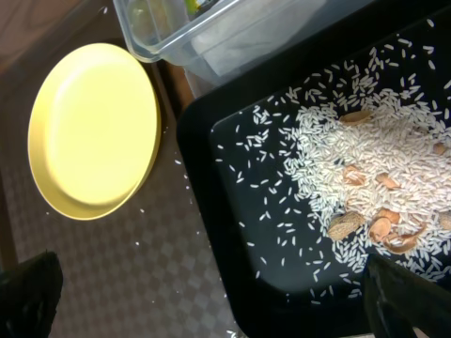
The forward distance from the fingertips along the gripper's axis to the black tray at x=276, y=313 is 3.8 inches.
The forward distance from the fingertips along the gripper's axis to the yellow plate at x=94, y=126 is 9.8 inches.
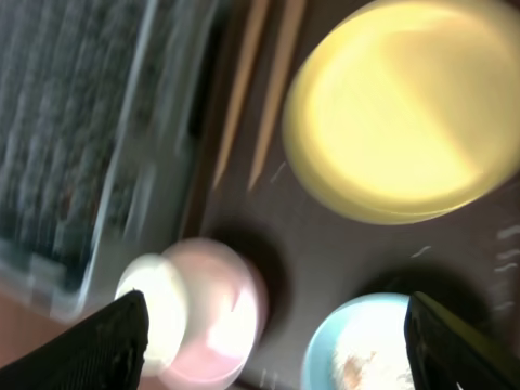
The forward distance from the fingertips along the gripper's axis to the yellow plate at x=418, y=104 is 8.8 inches.
